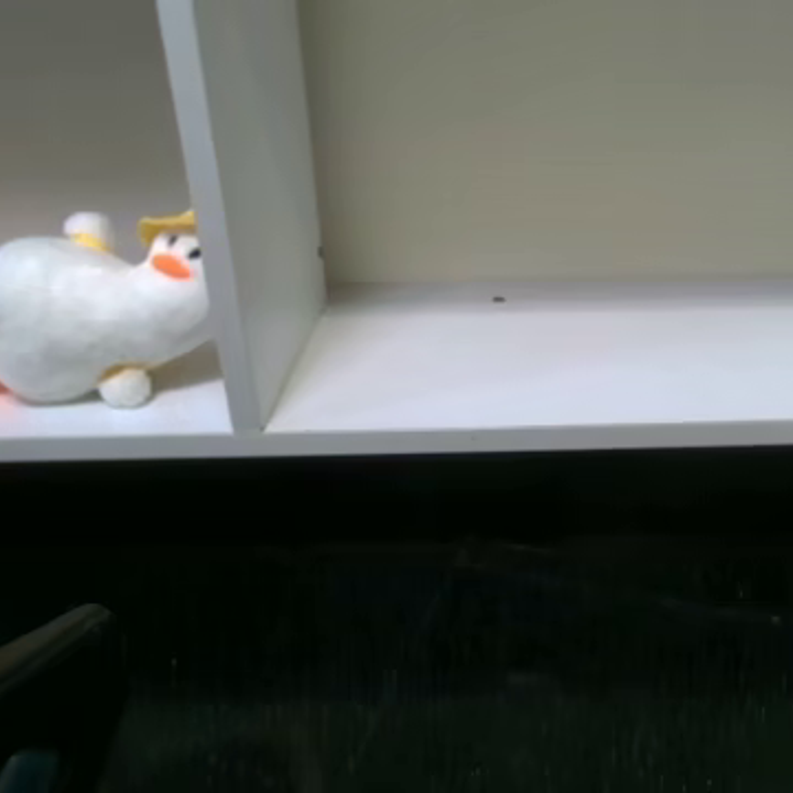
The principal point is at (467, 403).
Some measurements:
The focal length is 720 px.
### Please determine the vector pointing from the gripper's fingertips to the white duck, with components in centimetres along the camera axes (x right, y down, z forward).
-16.9, -6.8, 22.0

